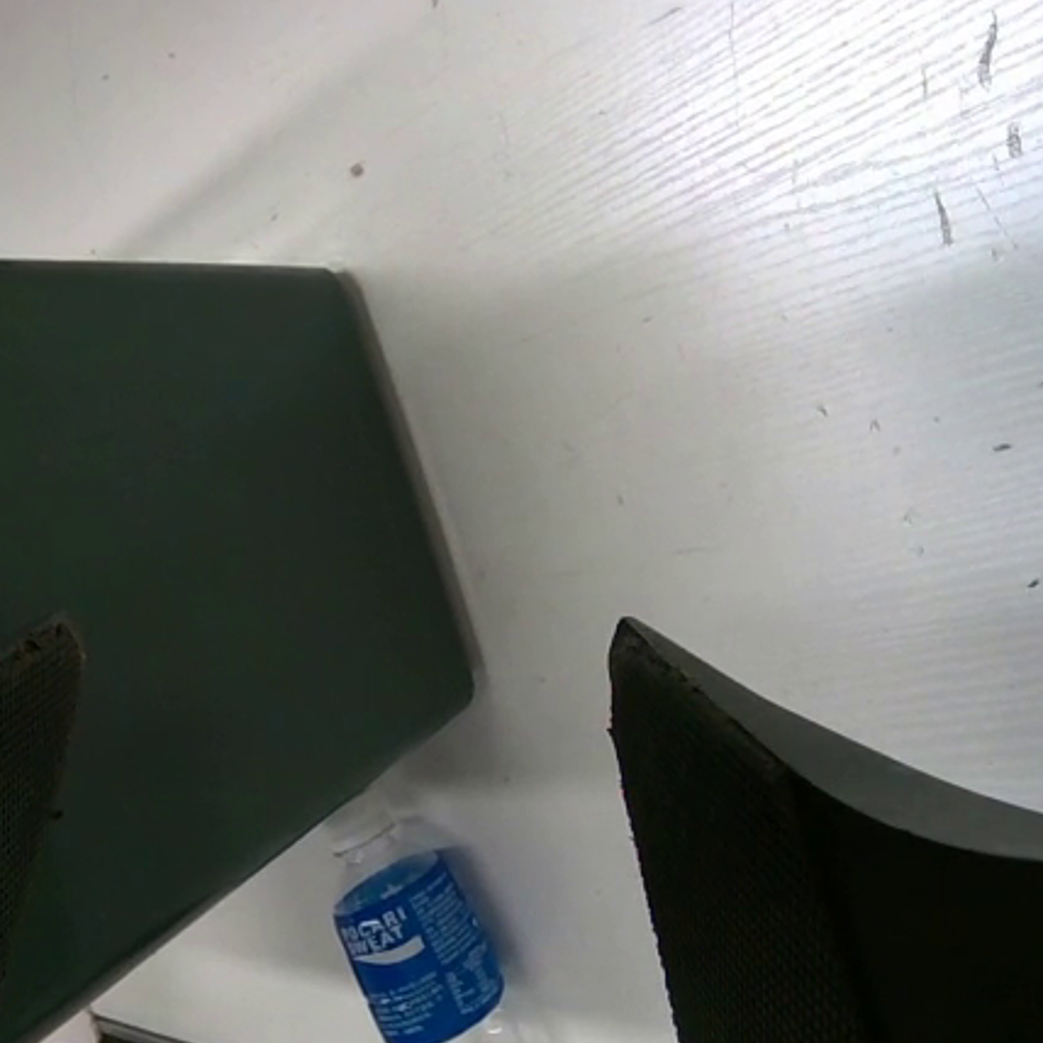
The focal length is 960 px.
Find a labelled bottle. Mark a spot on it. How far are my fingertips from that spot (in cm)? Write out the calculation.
Where the fingertips would meet: pixel (342, 637), depth: about 14.9 cm
Labelled bottle: pixel (417, 944), depth: about 43.6 cm
Ahead = object depth - fingertip depth = 43.6 - 14.9 = 28.7 cm
Right of the fingertips: about 2.2 cm
Down from the fingertips: about 17.3 cm
Straight-line distance = sqrt(ahead^2 + right^2 + down^2) = sqrt(28.7^2 + 2.2^2 + 17.3^2) = 33.6 cm
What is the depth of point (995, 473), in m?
0.282
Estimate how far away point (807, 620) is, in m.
0.330
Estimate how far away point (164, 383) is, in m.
0.331
